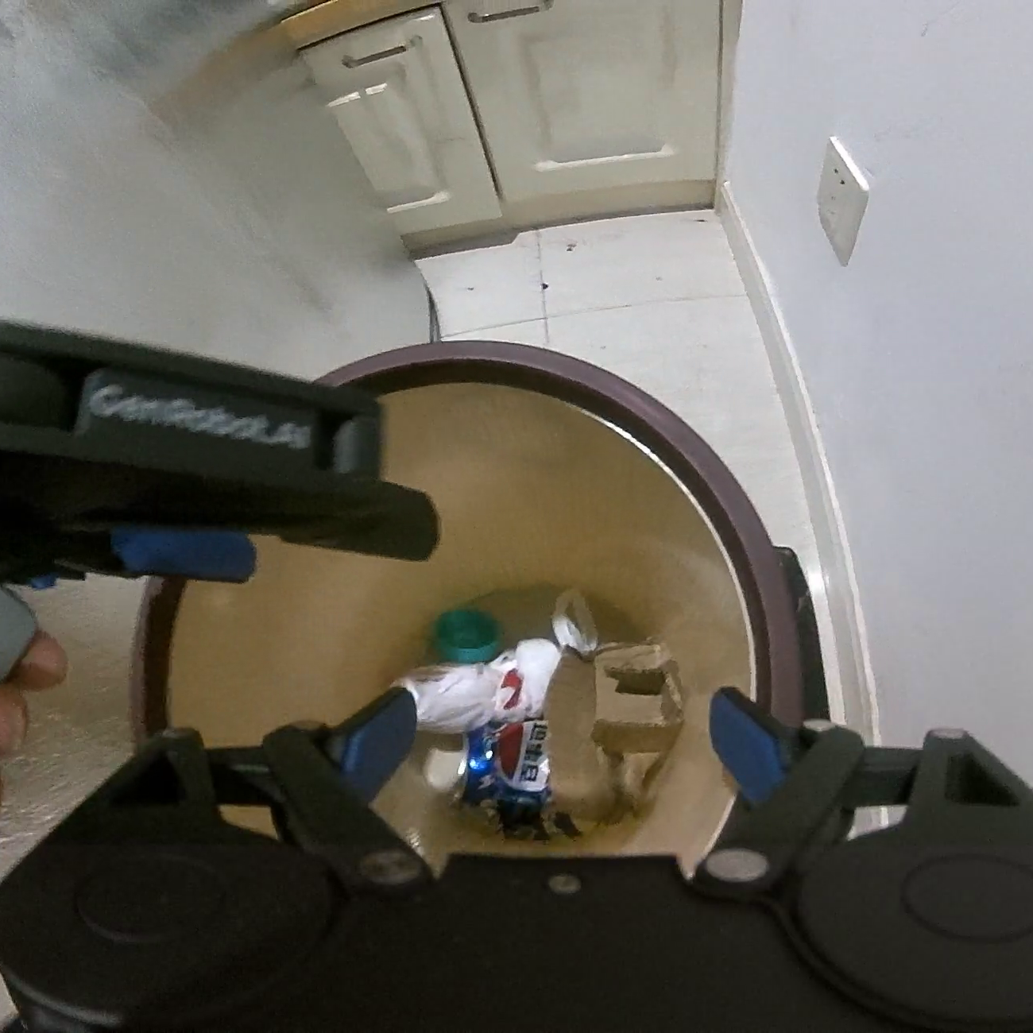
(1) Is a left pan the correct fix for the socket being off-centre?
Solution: no
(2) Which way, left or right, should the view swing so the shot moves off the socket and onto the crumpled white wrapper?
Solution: left
